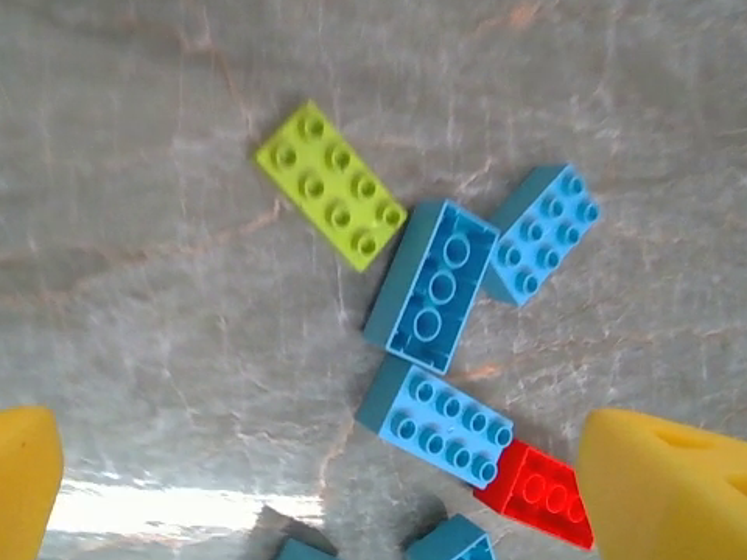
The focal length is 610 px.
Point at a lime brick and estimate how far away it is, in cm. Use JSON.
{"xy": [329, 185], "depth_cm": 23.7}
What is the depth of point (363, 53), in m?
0.254
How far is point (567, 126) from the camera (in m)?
0.304
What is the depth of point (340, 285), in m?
0.251
